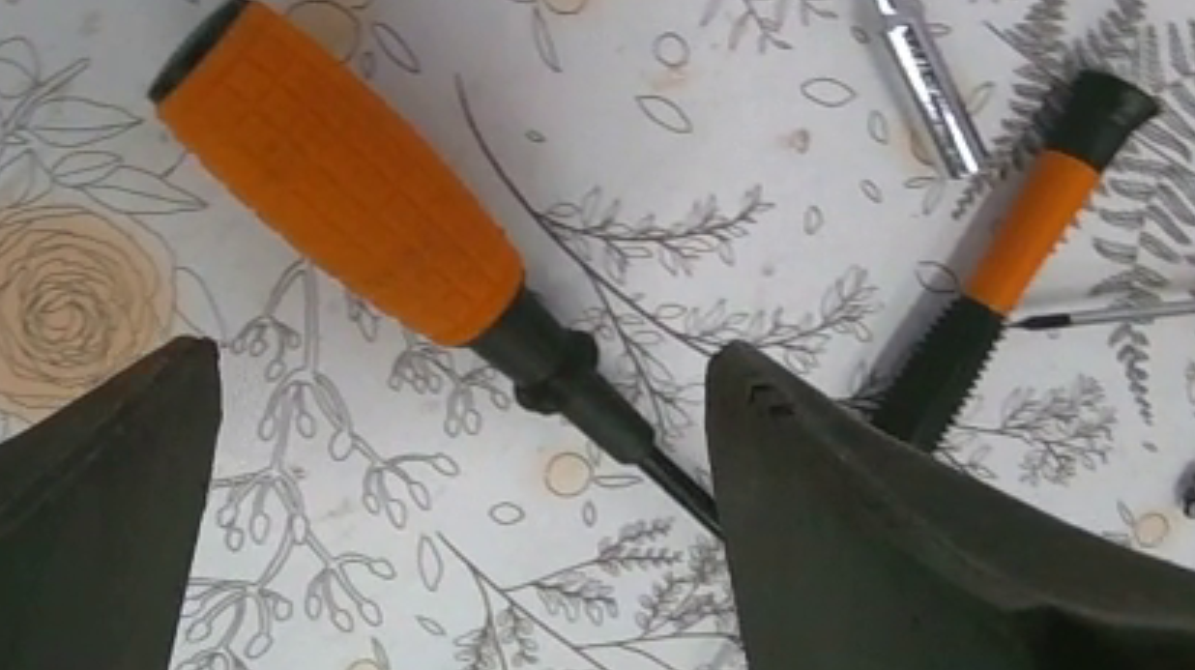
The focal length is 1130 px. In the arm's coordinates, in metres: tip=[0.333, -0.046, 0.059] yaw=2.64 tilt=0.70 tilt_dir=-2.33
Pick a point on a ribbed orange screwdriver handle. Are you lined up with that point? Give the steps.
Ribbed orange screwdriver handle: pixel (300, 140)
Where the gripper would land, going straight down: (420, 309)
Offset right in the image ≈ -0.018 m
Offset up in the image ≈ 0.027 m
Image right, in the arm's axes = (cos(yaw), sin(yaw)) = (cos(2.64), sin(2.64)) = (-0.877, 0.481)
Image up, in the arm's axes = (-sin(yaw), cos(yaw)) = (-0.481, -0.877)
Move = offset right · image right + offset up · image up = -0.018 · (-0.877, 0.481) + 0.027 · (-0.481, -0.877) = (0.003, -0.032) m
Target = tip + move = (0.333, -0.046) + (0.003, -0.032) = (0.336, -0.078) m
Distance to move = √(0.003² + (-0.032)²) = 0.032 m
Lined up (within 0.02 m)? 0.032 ≥ 0.02, so no
